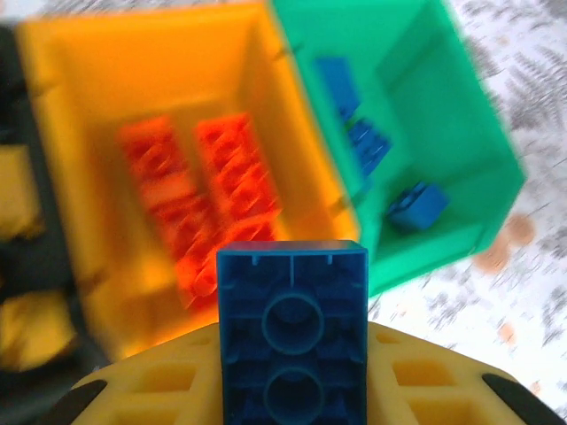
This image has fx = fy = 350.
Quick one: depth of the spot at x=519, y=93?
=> About 0.332 m.
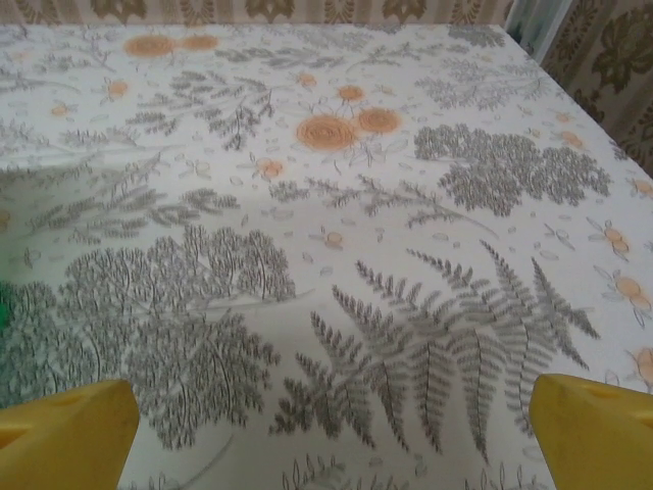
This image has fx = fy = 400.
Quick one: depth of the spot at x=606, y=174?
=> About 0.268 m.
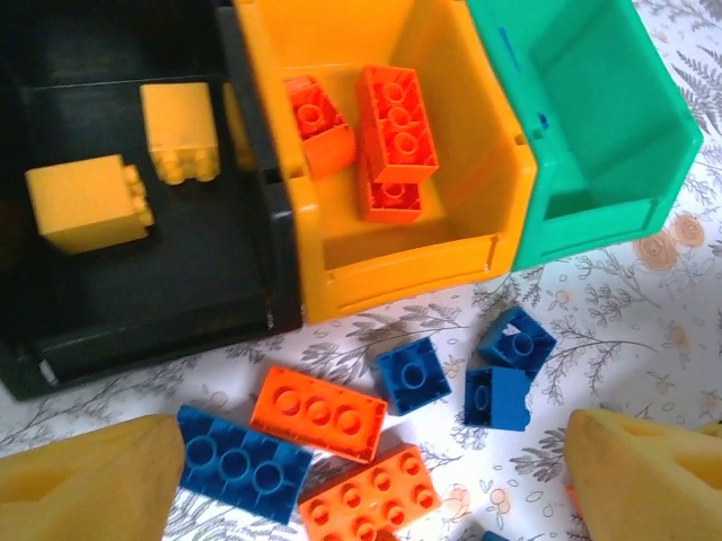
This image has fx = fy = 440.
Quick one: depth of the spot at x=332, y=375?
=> About 0.237 m.
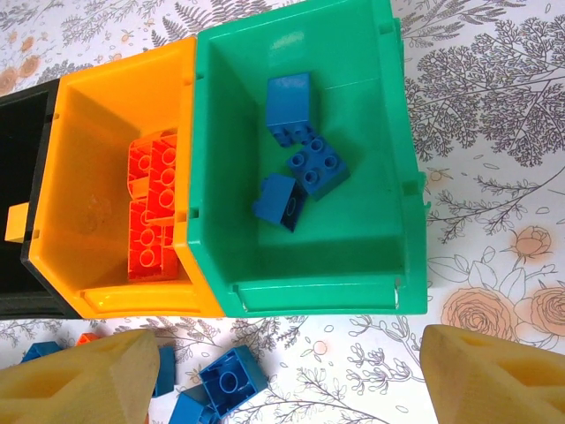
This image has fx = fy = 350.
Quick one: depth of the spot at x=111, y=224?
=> About 0.278 m.
